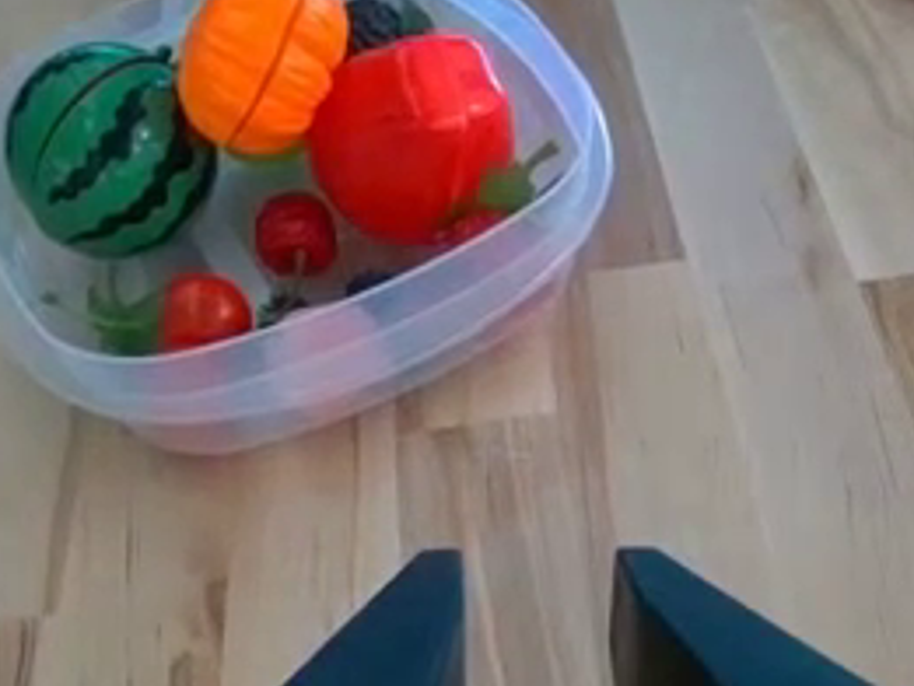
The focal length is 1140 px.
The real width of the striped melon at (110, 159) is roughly 5 centimetres.
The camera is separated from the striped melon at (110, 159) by 30 centimetres.
